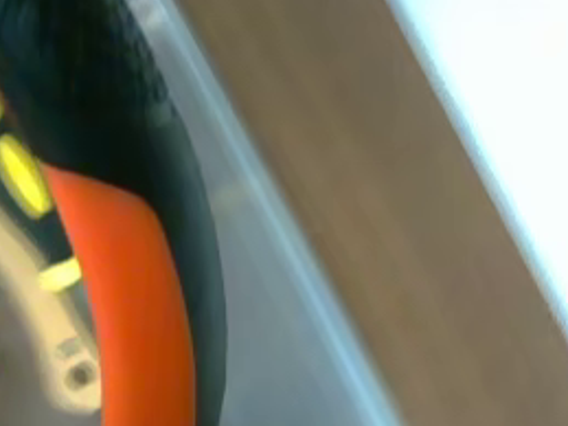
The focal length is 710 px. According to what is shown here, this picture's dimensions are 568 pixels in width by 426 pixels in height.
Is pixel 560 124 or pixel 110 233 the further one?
pixel 560 124

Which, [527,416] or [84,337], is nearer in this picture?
[84,337]

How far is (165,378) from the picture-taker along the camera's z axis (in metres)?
0.073

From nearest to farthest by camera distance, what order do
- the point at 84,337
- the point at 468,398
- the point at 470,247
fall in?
the point at 84,337 < the point at 468,398 < the point at 470,247

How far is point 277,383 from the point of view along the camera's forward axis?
0.338 meters

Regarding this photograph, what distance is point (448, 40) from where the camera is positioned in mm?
478

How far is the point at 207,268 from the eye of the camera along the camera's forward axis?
0.245 feet

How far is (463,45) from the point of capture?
1.548 ft

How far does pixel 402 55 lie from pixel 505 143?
8.4cm

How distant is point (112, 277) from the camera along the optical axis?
70 millimetres

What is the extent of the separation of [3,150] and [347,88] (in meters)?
0.233

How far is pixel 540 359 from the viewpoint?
45.9cm

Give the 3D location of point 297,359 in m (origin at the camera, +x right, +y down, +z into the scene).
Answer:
(0.005, 0.066, 0.326)

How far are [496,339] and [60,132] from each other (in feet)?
1.367

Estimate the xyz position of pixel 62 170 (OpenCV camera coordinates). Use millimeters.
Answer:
(-21, -4, 66)

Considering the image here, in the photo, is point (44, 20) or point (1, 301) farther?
point (1, 301)

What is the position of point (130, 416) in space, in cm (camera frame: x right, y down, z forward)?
(-1.6, 2.2, 7.4)

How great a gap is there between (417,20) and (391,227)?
5.71 inches

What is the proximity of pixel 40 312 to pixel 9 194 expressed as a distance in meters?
0.053

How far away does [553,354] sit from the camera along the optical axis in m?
0.467

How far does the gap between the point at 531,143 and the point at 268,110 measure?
16.2cm

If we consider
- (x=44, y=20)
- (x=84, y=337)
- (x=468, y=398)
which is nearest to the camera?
(x=44, y=20)

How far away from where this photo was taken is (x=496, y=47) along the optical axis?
0.457 metres
